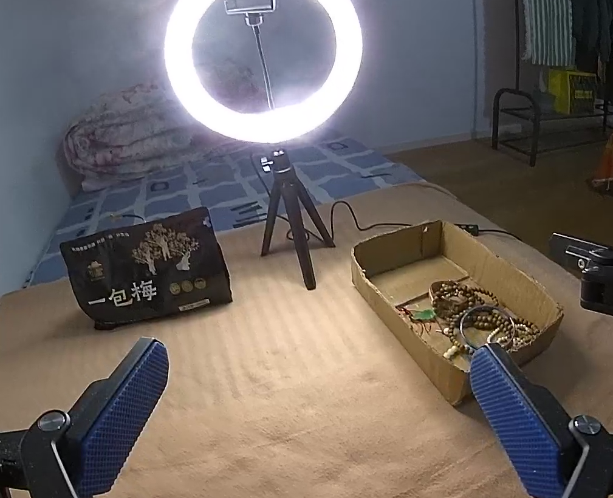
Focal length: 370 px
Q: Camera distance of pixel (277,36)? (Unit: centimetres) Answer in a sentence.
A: The camera is separated from pixel (277,36) by 152.8 centimetres.
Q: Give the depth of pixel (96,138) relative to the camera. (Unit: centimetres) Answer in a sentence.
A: Pixel (96,138) sits 104.0 centimetres from the camera.
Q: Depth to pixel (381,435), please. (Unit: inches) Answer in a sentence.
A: From the viewpoint of this photo, pixel (381,435) is 13.1 inches away.
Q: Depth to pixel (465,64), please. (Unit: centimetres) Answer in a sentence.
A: The distance from the camera to pixel (465,64) is 187.9 centimetres.
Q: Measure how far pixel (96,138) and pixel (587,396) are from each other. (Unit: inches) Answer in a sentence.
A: Pixel (96,138) and pixel (587,396) sit about 52.8 inches from each other.
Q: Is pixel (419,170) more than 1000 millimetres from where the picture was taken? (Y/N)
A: Y
